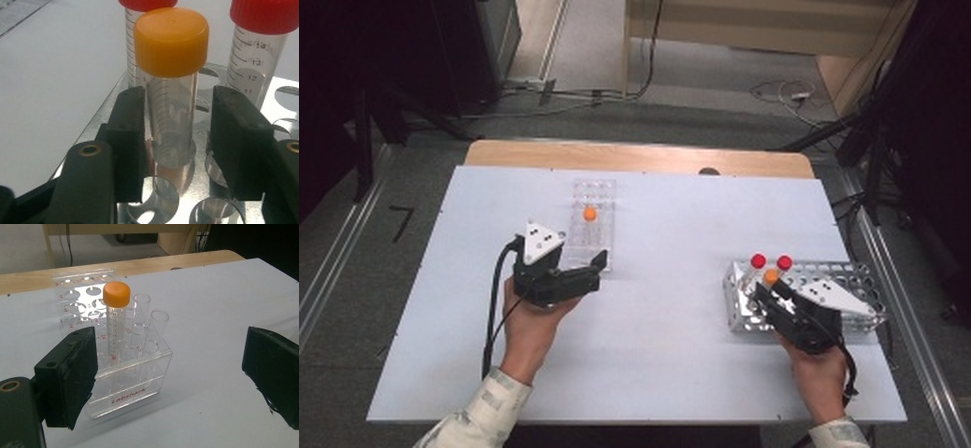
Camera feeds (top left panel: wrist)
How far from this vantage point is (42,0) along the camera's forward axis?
1.161 ft

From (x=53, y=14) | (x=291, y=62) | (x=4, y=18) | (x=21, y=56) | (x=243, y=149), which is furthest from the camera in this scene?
(x=53, y=14)

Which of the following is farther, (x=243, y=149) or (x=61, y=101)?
(x=61, y=101)

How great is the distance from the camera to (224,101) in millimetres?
83

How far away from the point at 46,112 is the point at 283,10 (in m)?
0.203

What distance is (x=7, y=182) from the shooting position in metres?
0.185

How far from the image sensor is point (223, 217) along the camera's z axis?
0.086 meters

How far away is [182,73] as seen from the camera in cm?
6.6

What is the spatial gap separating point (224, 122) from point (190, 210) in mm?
34

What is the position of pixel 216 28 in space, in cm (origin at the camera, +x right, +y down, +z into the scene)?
(7.8, -9.7, 30.3)

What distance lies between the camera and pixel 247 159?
0.074 meters

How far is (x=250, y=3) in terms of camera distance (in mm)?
71

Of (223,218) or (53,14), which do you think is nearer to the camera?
(223,218)

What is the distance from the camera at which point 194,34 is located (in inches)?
2.38

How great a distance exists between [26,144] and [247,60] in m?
0.180

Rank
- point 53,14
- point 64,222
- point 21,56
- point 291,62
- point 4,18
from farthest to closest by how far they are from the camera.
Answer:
point 53,14 > point 4,18 > point 21,56 > point 291,62 > point 64,222

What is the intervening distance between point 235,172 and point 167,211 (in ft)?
0.097

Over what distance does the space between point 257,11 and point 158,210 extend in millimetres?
71

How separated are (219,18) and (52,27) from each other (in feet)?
0.663

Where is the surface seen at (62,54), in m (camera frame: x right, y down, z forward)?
(-0.092, -0.060, 0.281)

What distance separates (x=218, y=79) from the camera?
130mm

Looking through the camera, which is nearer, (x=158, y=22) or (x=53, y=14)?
(x=158, y=22)

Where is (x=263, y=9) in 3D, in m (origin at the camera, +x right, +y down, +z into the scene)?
(0.031, -0.028, 0.069)
